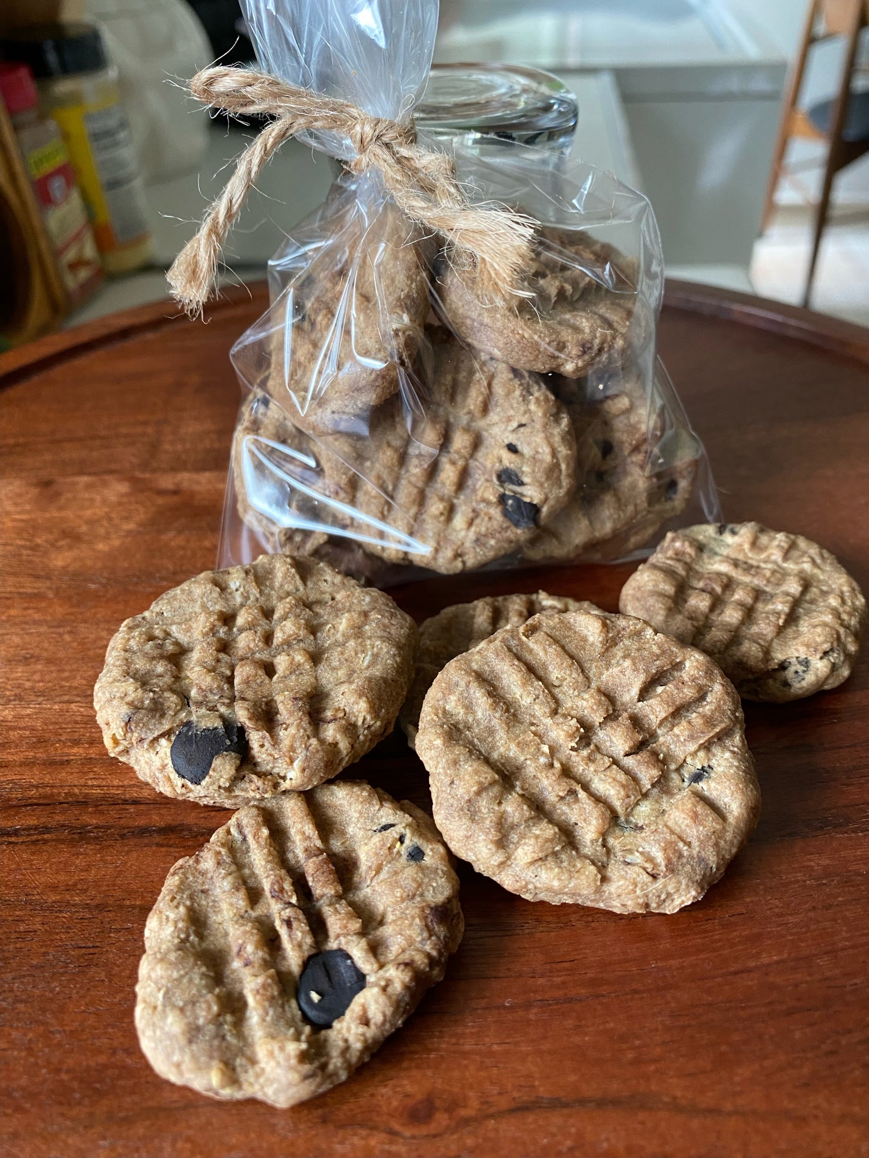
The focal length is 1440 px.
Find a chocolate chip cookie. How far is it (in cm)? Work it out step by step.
Position in the image: (417, 468)
Edge pixels: (237, 491), (575, 447)
Span in the image = sqrt((575 - 237)^2 + (491 - 447)^2) = 341 px
Physical span: about 7.5 cm
Depth = focal length * physical span / span in the image = 1440 * 7.5 / 341 = 31.7 cm
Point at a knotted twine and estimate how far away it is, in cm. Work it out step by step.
Position in the image: (372, 149)
Edge pixels: (191, 91), (536, 226)
Span in the image = sqrt((536 - 191)^2 + (226 - 91)^2) = 370 px
Physical span: about 7.6 cm
Depth = focal length * physical span / span in the image = 1440 * 7.6 / 370 = 29.6 cm
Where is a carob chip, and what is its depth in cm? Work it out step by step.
Position in the image: (204, 748)
Edge pixels: (172, 763), (243, 729)
Span in the image = sqrt((243 - 172)^2 + (763 - 729)^2) = 79 px
Physical span: about 1.5 cm
Depth = focal length * physical span / span in the image = 1440 * 1.5 / 79 = 27.3 cm
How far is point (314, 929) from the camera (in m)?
0.255
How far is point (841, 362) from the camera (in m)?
0.398
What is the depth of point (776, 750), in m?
0.294
